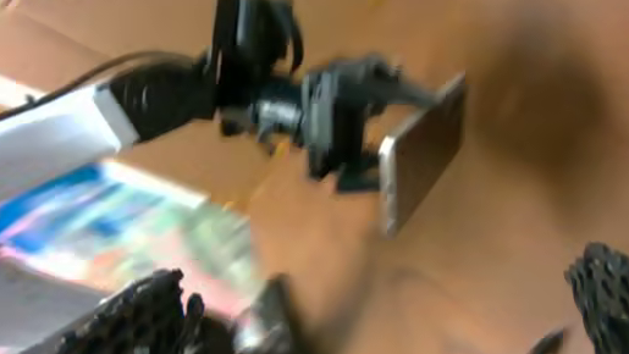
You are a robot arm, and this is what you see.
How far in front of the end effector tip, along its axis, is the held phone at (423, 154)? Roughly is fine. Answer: The held phone at (423, 154) is 0.20 meters ahead.
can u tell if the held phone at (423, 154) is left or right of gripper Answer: I'm going with right.
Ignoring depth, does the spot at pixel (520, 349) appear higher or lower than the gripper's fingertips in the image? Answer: In the image, the spot at pixel (520, 349) appears lower than the gripper's fingertips.
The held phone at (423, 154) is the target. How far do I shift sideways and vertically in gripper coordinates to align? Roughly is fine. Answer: It's 0.04 meters to the right and 0.06 meters down in the gripper's frame.
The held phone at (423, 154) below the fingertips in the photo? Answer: No.
